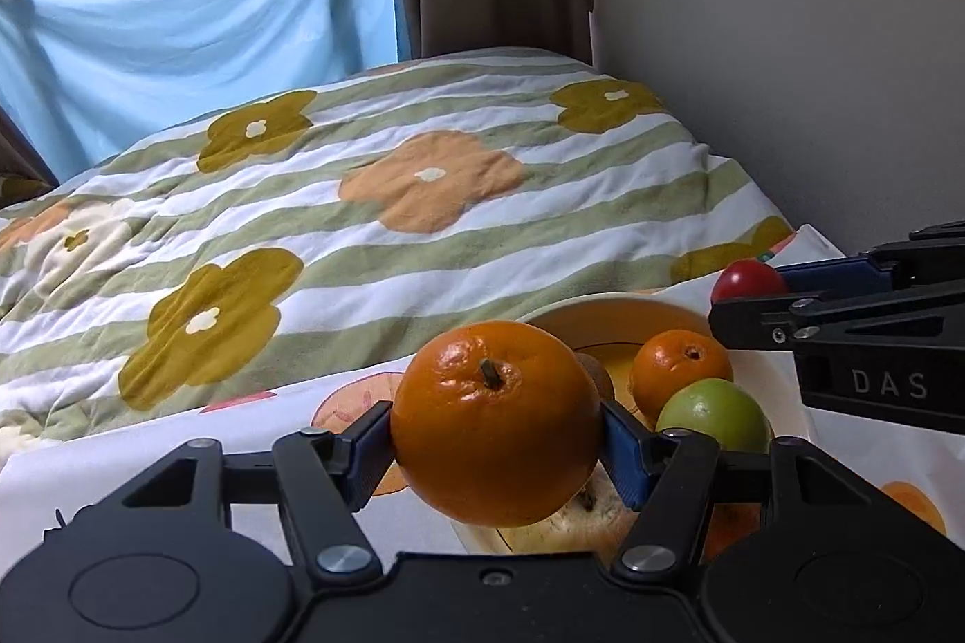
Q1. To drop the small orange mandarin near [681, 364] out of the shot soonest, which way should the camera pan, right or left?
A1. left

Q2. If you cut the picture in two and binned the half with the small orange mandarin near [681, 364], which half, right or left, did you bin?
A2. right

